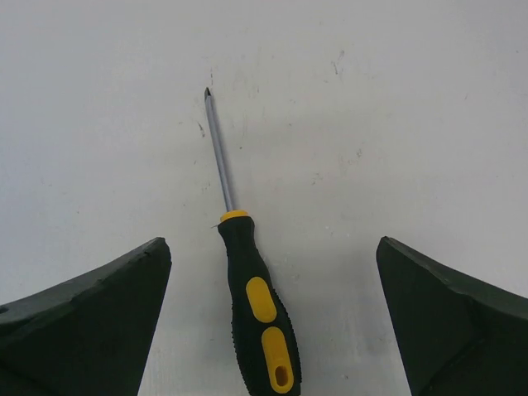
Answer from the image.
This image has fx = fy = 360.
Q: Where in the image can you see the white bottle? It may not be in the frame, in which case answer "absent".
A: absent
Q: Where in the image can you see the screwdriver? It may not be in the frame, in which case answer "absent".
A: <257, 307>
